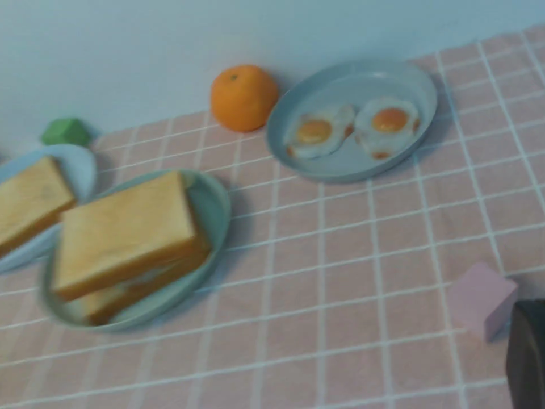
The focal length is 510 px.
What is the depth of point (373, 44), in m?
0.61
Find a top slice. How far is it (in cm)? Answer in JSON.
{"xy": [129, 232], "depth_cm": 46.5}
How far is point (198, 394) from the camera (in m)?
0.39
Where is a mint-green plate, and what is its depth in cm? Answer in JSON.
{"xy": [208, 195], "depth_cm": 54.1}
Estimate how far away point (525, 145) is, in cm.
49.1
